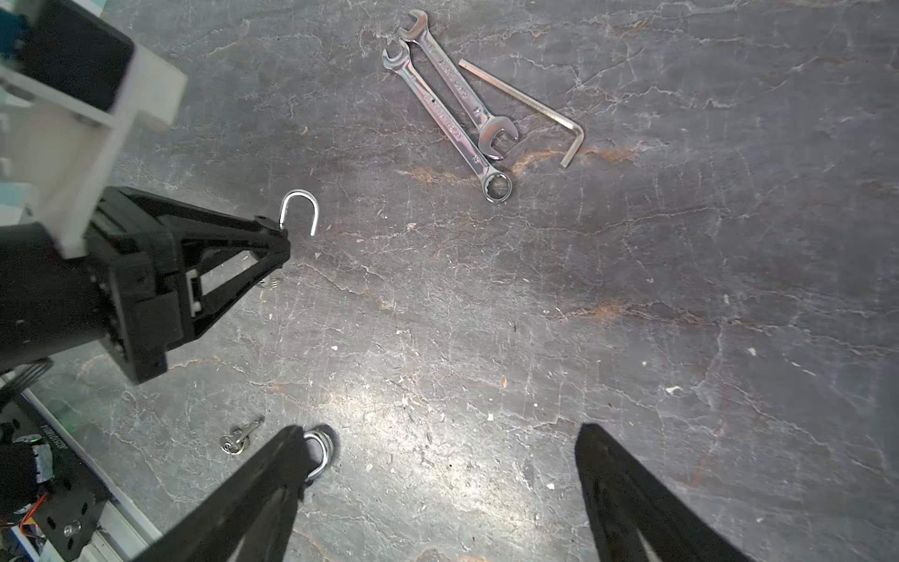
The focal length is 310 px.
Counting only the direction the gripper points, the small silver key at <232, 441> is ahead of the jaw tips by one hundred twenty-one millimetres.
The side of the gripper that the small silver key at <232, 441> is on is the left.
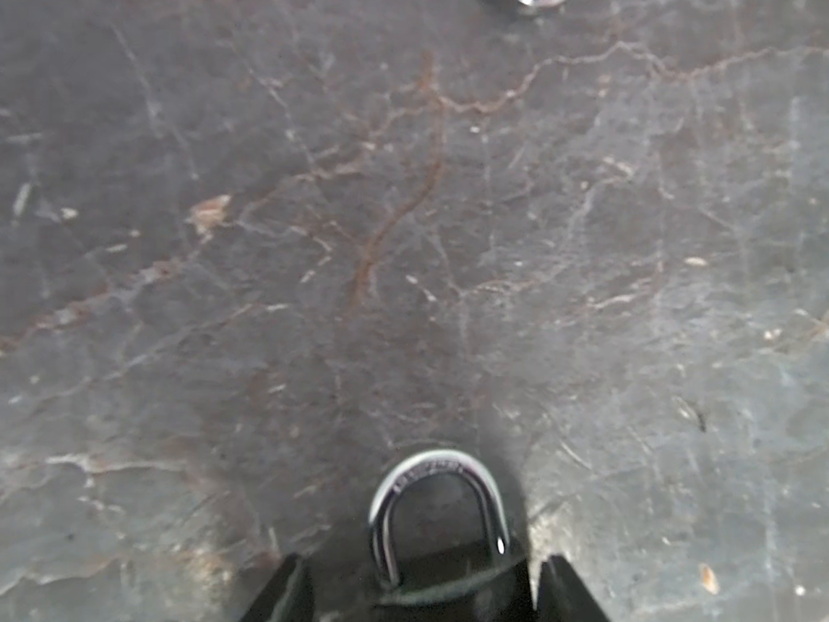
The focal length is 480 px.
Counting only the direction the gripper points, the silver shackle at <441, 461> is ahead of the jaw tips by fourteen millimetres.
